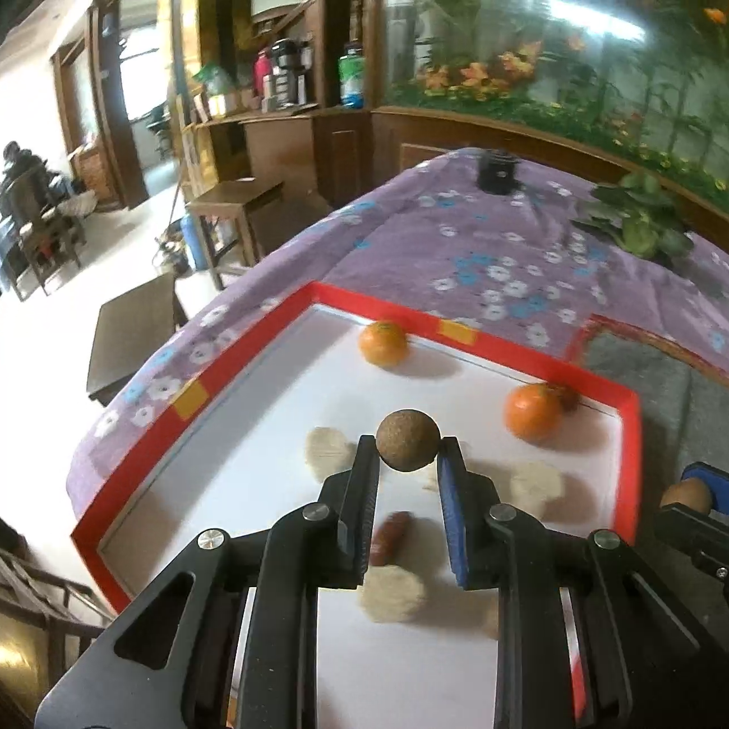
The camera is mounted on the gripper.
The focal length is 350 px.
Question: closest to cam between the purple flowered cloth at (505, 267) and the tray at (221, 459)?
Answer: tray

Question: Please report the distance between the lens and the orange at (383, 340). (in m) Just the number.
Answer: 0.225

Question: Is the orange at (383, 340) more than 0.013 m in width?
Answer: Yes

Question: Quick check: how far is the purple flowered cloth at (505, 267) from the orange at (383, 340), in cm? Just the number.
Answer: 18.7

